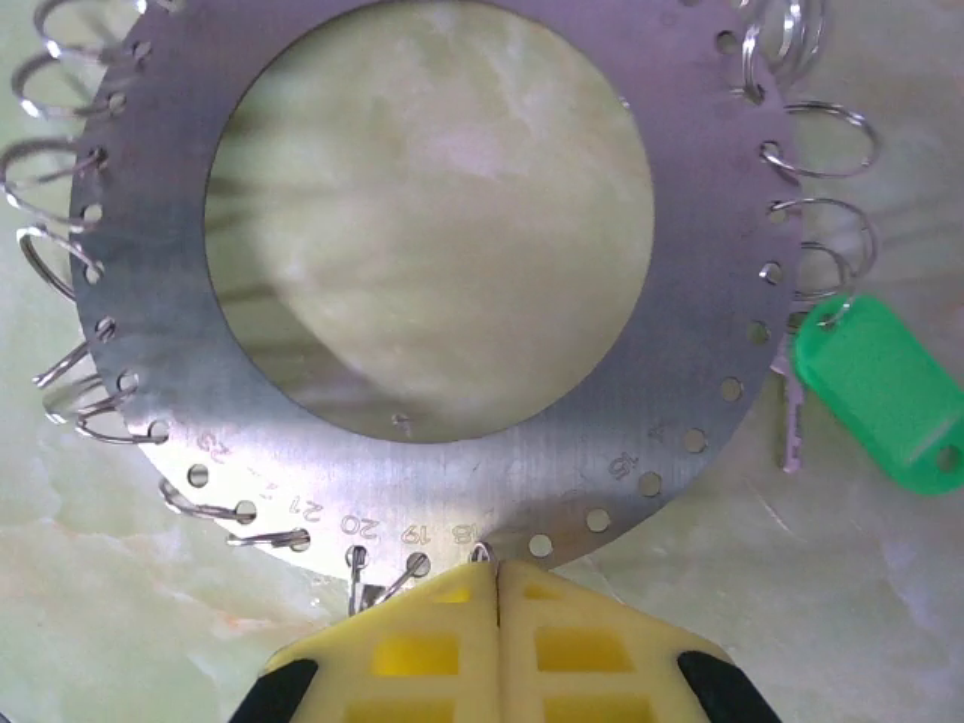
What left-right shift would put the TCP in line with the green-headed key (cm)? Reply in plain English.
For the fingers to line up with the green-headed key, the hand should shift 7.8 cm to the right.
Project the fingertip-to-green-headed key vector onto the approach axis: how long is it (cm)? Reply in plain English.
The forward distance from the fingertips along the tool axis to the green-headed key is 3.4 cm.
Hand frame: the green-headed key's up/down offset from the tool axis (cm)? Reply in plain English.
Viewed through the wrist-mounted camera, the green-headed key is displaced vertically from the gripper's boresight by 1.7 cm up.
